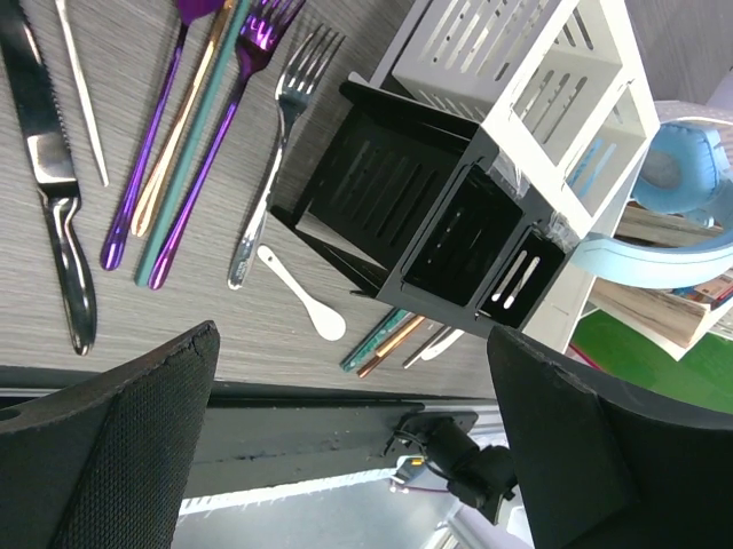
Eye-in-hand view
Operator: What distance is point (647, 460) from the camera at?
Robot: Roughly 2.8 inches.
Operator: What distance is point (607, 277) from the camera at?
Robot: Roughly 15.6 inches.
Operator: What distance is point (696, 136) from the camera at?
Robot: Roughly 16.7 inches.
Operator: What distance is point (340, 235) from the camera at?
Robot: Roughly 11.5 inches.
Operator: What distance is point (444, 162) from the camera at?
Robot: Roughly 9.6 inches.
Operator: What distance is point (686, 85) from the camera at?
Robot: Roughly 25.3 inches.
